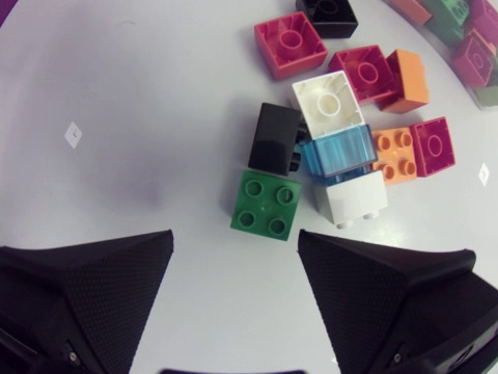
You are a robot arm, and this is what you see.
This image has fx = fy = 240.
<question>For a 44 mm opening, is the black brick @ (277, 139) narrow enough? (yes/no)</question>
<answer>yes</answer>
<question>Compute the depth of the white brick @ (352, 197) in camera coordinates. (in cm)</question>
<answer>10.4 cm</answer>
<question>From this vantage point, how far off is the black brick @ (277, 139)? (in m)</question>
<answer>0.107 m</answer>
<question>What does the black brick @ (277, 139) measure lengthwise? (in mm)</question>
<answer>31 mm</answer>
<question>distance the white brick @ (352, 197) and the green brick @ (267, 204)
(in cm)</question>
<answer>4.3 cm</answer>
